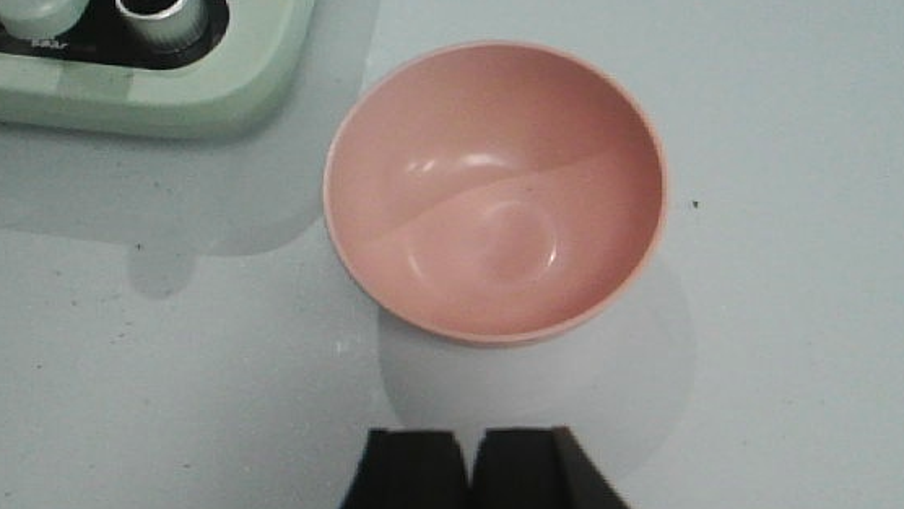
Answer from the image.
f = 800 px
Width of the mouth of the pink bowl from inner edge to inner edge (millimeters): 125
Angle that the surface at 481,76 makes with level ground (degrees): 63
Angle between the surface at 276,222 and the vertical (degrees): 90
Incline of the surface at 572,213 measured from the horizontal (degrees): 9
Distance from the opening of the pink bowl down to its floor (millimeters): 49
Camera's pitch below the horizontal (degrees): 65
